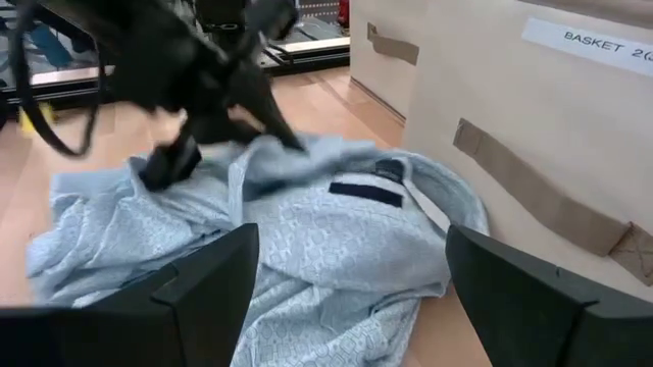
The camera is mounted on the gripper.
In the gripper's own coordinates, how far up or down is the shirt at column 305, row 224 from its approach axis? down 44 millimetres
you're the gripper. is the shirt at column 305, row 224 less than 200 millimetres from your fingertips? yes
